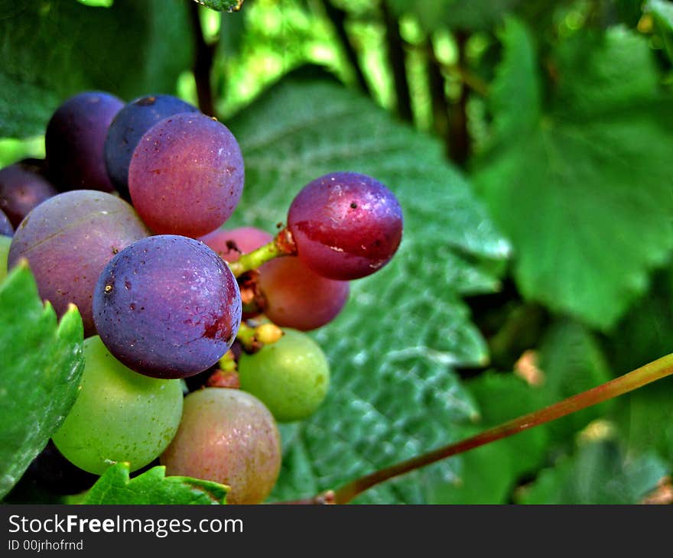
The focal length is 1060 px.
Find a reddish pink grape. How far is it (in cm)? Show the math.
Position in the image: (167, 306)
Edge pixels: (93, 293), (240, 322)
Span in the image = sqrt((240 - 93)^2 + (322 - 293)^2) = 150 px
Real span ≈ 1.5 cm
Depth = focal length * real span / span in the image = 1060 * 1.5 / 150 = 10.6 cm
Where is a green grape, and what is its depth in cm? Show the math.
Position in the image: (118, 415)
Edge pixels: (68, 459), (178, 380)
Span in the image = sqrt((178 - 68)^2 + (459 - 380)^2) = 135 px
Real span ≈ 1.5 cm
Depth = focal length * real span / span in the image = 1060 * 1.5 / 135 = 11.8 cm
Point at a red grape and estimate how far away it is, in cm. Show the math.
Position in the image: (75, 244)
Edge pixels: (40, 295), (113, 196)
Span in the image = sqrt((113 - 40)^2 + (295 - 196)^2) = 123 px
Real span ≈ 1.4 cm
Depth = focal length * real span / span in the image = 1060 * 1.4 / 123 = 12.1 cm
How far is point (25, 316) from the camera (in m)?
0.106
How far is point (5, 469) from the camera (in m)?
0.113
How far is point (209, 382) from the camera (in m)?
0.129
